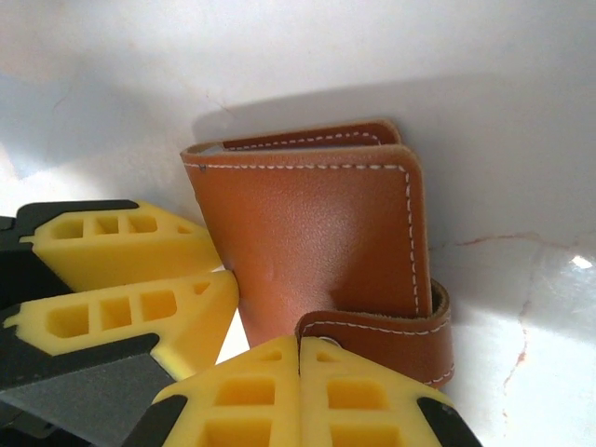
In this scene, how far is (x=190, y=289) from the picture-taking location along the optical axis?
119 mm

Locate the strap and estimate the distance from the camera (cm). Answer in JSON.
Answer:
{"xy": [391, 336], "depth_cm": 8.6}

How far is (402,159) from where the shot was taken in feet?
0.228

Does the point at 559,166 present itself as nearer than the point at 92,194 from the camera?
Yes

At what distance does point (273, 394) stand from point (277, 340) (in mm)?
16

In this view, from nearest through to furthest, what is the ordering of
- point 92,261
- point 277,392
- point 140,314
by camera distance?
point 277,392 < point 140,314 < point 92,261

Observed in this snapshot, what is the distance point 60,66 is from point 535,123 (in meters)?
0.176

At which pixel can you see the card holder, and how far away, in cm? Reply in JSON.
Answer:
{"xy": [317, 234], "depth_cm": 9.1}

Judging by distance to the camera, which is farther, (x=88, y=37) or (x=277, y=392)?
(x=88, y=37)

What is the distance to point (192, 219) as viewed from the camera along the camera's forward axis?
0.494ft

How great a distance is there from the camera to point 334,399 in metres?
0.072

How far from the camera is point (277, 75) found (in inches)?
3.79

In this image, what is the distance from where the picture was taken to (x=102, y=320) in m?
0.104

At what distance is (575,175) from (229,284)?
0.326 ft

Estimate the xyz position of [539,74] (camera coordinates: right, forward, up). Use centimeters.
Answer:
(4.4, 6.5, 2.7)

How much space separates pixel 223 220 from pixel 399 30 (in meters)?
0.072

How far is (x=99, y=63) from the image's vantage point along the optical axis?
0.138m

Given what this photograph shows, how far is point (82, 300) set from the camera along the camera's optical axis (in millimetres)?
106

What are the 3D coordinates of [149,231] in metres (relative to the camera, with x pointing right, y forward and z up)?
(-0.058, 0.145, -0.003)
